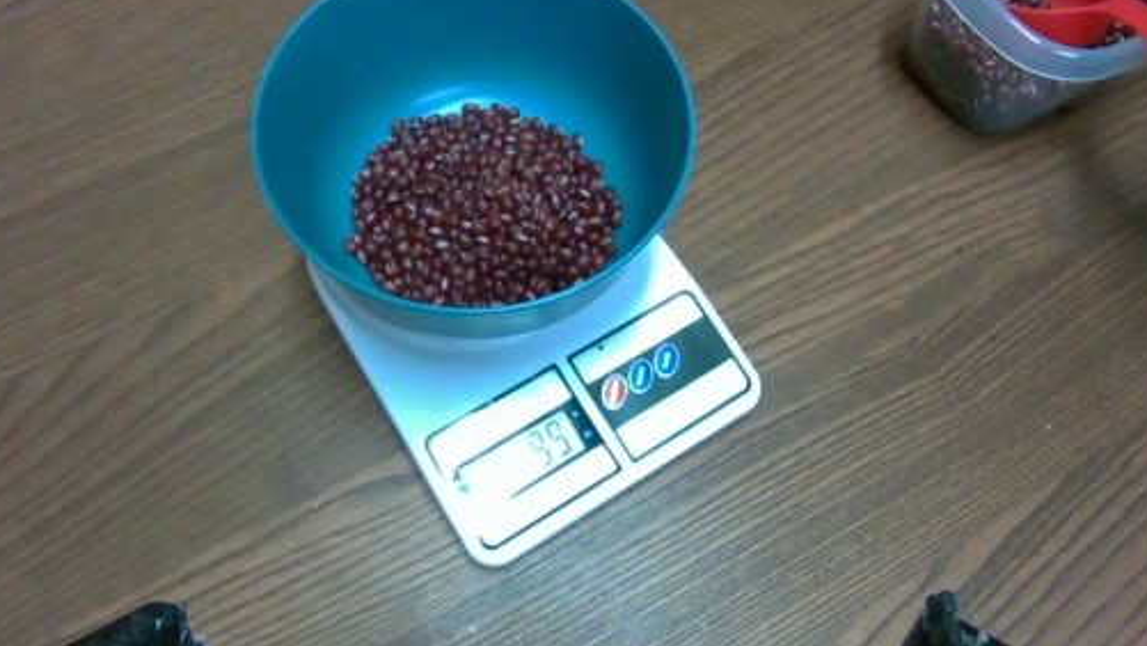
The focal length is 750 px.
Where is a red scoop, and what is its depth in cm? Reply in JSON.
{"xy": [1088, 14], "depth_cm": 36.2}
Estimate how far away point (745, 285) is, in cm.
37.7
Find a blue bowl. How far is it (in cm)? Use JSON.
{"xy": [422, 40], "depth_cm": 33.4}
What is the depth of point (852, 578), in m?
0.327
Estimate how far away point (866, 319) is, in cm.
37.2
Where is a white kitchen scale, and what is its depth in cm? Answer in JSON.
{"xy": [543, 415], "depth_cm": 32.8}
